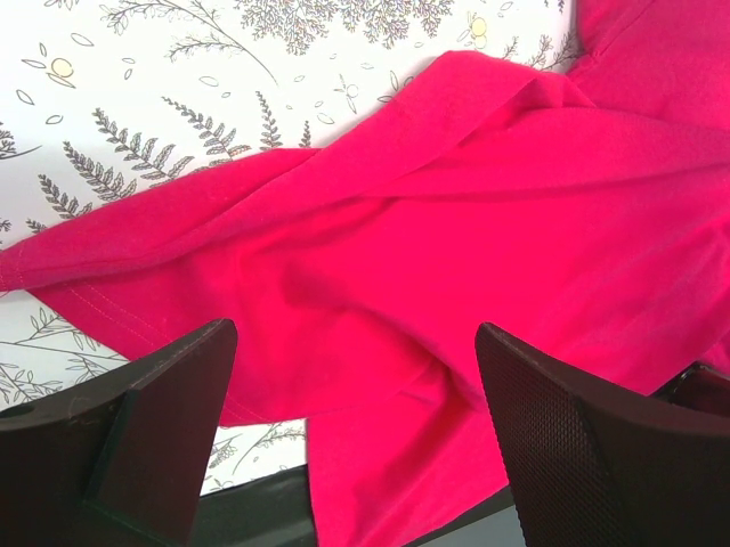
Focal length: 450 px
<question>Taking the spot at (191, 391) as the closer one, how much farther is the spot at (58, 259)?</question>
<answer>approx. 2.9 inches</answer>
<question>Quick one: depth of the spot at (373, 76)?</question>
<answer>approx. 9.3 inches</answer>
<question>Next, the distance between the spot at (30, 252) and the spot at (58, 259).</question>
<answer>approx. 0.4 inches</answer>
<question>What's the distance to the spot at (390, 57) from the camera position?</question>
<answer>approx. 9.3 inches</answer>
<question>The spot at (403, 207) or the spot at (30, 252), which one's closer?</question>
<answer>the spot at (30, 252)</answer>
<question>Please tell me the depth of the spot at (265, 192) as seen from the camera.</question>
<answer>approx. 8.1 inches</answer>
